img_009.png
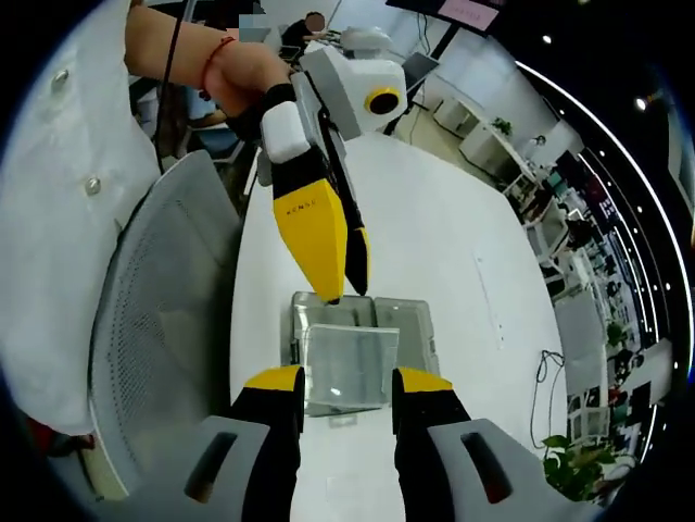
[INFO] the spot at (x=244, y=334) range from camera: 0.275 m.
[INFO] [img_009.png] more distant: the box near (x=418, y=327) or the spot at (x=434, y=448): The box near (x=418, y=327).
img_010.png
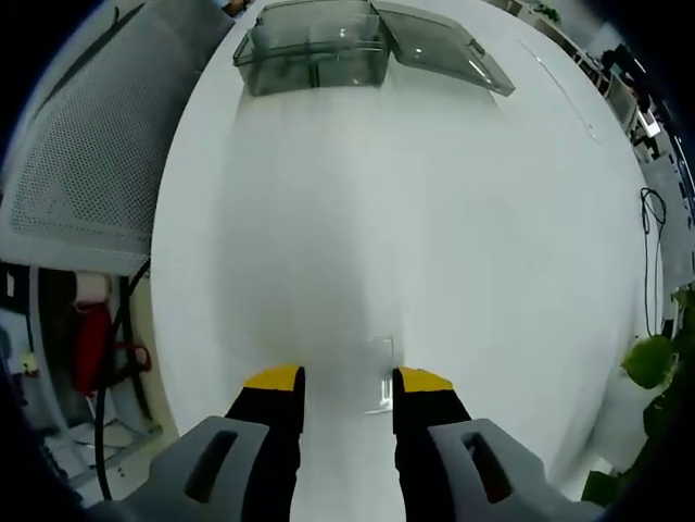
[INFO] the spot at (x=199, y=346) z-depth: 0.119 m.
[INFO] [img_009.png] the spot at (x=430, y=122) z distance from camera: 3.557 m.
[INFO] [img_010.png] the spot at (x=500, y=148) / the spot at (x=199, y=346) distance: 0.267 m.
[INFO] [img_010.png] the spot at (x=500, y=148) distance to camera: 0.140 m.
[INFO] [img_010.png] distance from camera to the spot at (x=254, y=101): 0.142 m.
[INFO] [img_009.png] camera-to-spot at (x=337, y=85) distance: 0.111 m.
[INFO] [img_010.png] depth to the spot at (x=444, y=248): 0.129 m.
